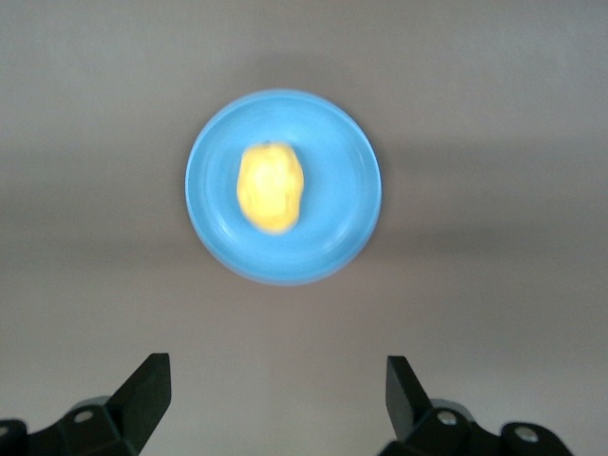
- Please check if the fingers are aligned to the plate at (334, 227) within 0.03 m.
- no
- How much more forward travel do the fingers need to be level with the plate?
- 0.245 m
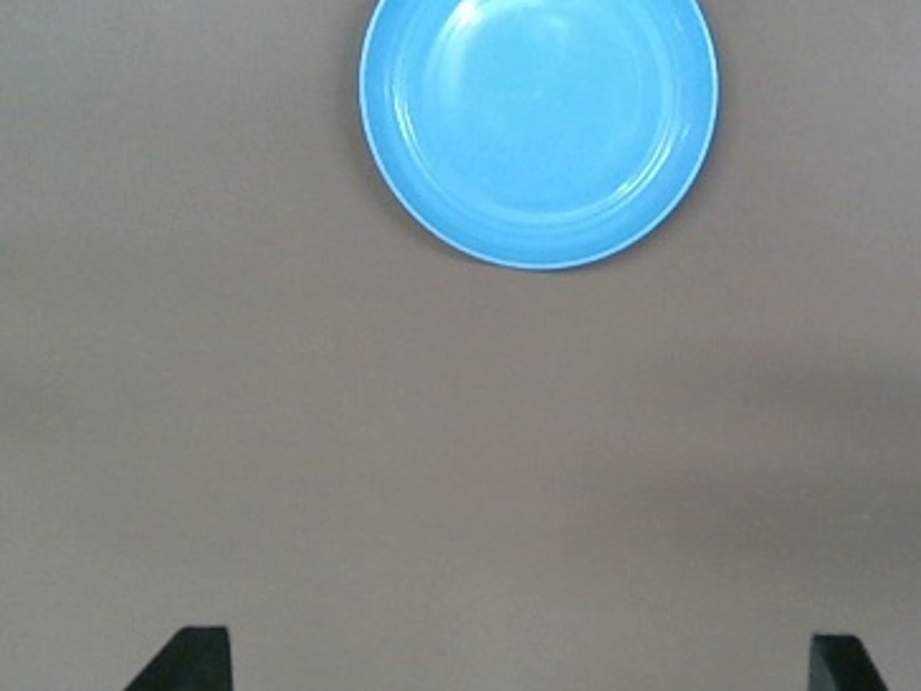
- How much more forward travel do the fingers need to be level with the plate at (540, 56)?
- 0.414 m
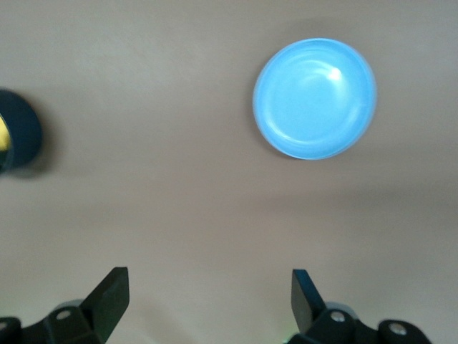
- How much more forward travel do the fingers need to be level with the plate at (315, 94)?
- 0.337 m
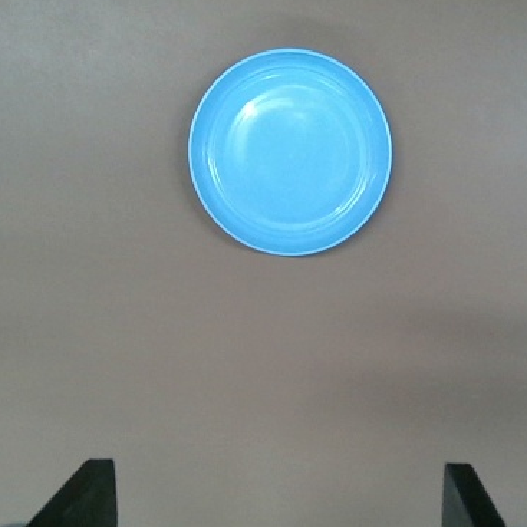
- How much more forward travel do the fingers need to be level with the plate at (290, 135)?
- 0.414 m
